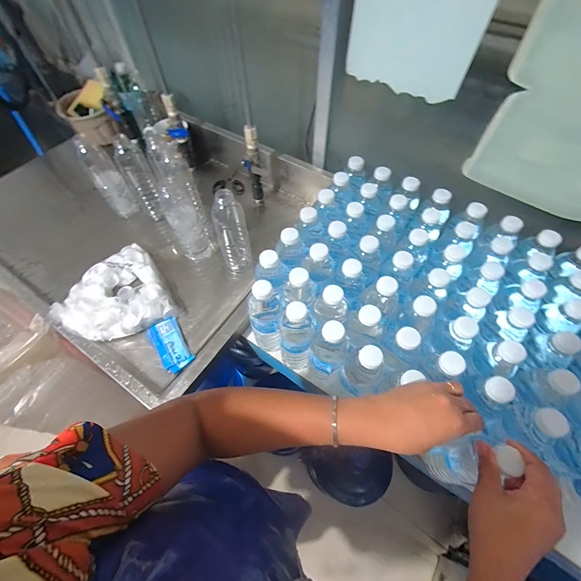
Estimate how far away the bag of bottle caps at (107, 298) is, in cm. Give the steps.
Edge pixels: (55, 321), (155, 263)
Actual size ~ 24.2 cm
Size in the image = sqrt((155 - 55)**2 + (321 - 263)**2) = 116 px
Focal length ~ 290 px
Distance from the camera = focal length * actual size / size in the image = 290 * 24.2 / 116 = 60.5 cm
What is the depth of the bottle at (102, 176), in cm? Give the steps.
Edge pixels: (76, 135), (131, 217)
Actual size ~ 22.7 cm
Size in the image = sqrt((131 - 76)**2 + (217 - 135)**2) = 99 px
Distance from the camera = focal length * actual size / size in the image = 290 * 22.7 / 99 = 66.5 cm
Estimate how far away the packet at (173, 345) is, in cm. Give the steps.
Edge pixels: (158, 322), (183, 368)
Actual size ~ 10.4 cm
Size in the image = sqrt((183 - 158)**2 + (368 - 322)**2) = 52 px
Distance from the camera = focal length * actual size / size in the image = 290 * 10.4 / 52 = 58.0 cm
